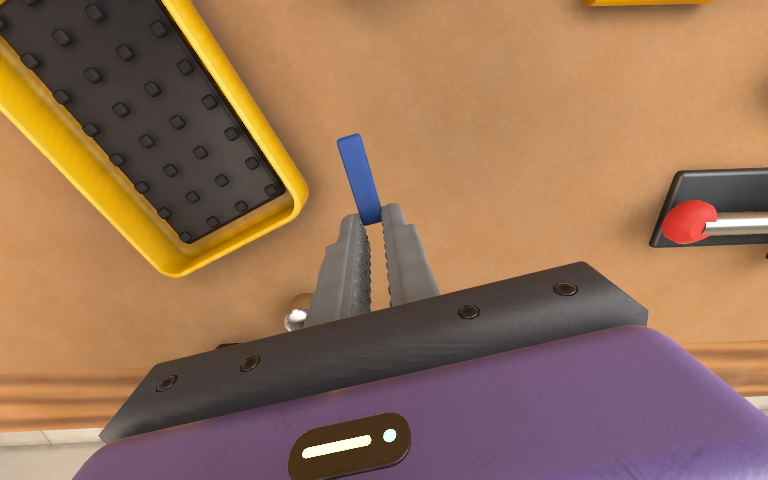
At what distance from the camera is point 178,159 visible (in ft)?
0.86

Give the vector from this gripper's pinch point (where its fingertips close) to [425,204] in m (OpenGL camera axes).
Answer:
(0.045, 0.026, -0.113)

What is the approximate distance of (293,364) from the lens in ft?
0.22

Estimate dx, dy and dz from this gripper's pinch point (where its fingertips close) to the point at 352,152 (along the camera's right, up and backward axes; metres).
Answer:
(-0.011, 0.038, 0.023)

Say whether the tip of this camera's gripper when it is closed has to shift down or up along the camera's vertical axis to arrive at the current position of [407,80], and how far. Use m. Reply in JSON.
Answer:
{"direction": "up", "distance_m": 0.121}

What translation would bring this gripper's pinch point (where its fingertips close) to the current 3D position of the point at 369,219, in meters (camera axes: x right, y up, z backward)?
(-0.003, 0.004, 0.007)

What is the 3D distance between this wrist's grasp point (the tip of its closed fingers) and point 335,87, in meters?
0.14

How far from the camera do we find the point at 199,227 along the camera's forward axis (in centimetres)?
29.0

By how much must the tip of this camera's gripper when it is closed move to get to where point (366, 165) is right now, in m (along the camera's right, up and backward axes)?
(-0.004, 0.032, 0.020)

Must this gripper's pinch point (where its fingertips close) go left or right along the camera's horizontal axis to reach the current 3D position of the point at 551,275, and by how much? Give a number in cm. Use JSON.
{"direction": "right", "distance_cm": 4.3}

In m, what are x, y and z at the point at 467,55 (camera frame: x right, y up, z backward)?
(0.066, 0.145, -0.246)

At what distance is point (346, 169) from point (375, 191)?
0.064ft

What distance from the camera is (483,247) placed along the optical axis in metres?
0.32

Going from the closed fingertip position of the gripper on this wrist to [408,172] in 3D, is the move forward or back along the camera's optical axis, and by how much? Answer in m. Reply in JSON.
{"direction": "forward", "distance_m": 0.099}

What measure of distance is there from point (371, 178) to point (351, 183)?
0.01 m

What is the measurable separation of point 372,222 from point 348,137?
4.8 centimetres

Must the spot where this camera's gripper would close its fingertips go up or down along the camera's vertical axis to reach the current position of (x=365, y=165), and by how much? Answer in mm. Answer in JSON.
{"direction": "up", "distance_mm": 32}

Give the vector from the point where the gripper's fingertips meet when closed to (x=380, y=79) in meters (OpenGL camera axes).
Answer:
(0.002, 0.122, -0.066)

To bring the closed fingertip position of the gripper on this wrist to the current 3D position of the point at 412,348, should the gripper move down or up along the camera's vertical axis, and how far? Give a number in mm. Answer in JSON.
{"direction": "down", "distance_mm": 29}

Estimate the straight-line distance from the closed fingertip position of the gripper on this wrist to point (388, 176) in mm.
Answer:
112
